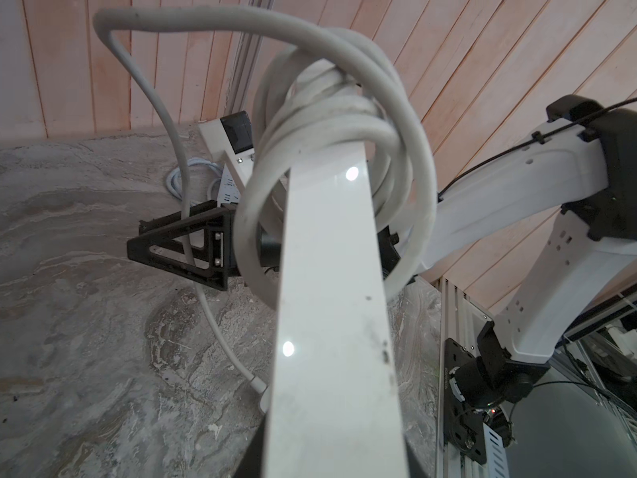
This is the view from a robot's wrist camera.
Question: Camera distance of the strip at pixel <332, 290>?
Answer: 60 mm

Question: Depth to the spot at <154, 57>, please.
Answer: 509 mm

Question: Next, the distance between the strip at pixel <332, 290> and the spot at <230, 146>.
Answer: 204 mm

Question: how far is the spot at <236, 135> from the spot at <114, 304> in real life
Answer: 228 mm

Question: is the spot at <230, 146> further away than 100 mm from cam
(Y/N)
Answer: Y

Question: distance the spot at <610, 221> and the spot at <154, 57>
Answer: 694 mm

